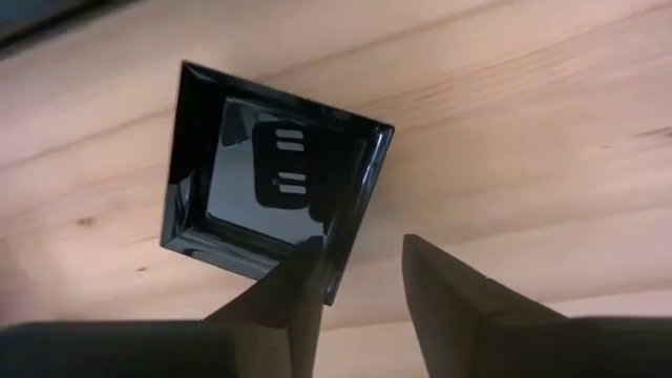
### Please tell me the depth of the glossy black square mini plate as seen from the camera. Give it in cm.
11.1 cm from the camera.

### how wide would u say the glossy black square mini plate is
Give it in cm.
6.4 cm or so.

